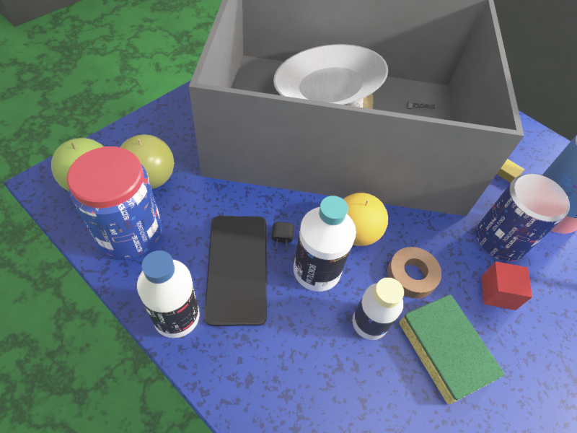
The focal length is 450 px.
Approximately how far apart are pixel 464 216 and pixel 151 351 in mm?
474

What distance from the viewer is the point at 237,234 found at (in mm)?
612

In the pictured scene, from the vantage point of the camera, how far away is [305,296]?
57.7cm

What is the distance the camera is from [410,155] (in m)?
0.578

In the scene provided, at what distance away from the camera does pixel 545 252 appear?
641mm

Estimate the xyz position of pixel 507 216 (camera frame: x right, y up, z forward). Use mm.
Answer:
(278, 0, 570)

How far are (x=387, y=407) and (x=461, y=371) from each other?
9.3cm

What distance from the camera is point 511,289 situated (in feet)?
1.825

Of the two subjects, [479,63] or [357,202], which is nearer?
[357,202]

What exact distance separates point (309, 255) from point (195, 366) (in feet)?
0.606

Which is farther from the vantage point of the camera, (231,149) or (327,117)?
(231,149)

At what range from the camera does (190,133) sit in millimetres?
720

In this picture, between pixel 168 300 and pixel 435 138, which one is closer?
pixel 168 300

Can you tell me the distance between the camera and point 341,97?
2.275ft

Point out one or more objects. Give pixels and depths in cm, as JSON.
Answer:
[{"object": "bottle", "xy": [168, 294], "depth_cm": 45.2}, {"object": "cube", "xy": [506, 286], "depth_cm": 55.8}, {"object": "plate", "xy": [332, 73], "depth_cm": 74.1}]

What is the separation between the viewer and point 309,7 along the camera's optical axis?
29.11 inches

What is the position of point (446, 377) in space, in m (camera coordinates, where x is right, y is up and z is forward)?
(0.178, -0.181, 0.504)

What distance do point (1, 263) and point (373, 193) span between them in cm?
120.5
